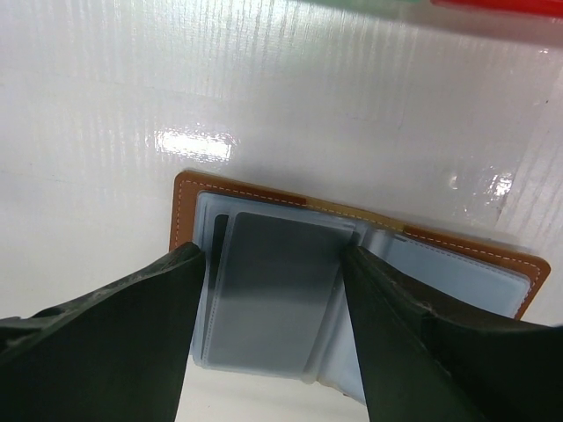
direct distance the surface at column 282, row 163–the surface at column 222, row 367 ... 10.7 centimeters
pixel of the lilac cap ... No lilac cap in view
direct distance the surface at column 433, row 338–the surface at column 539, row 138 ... 10.6 centimeters
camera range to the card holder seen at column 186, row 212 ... 15.5 centimeters
